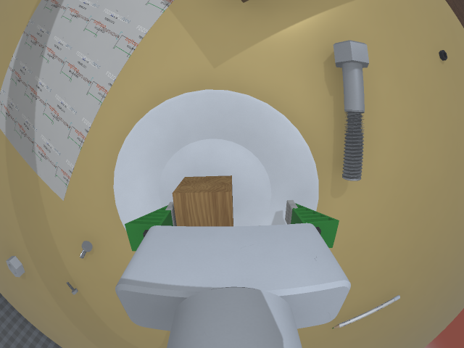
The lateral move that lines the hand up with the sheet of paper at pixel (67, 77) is 180 mm left.
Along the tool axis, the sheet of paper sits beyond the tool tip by 32 mm.
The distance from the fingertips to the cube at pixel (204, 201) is 36 mm.
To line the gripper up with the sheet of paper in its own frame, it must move 136 mm up.
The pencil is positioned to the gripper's right.
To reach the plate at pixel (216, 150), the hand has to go left.
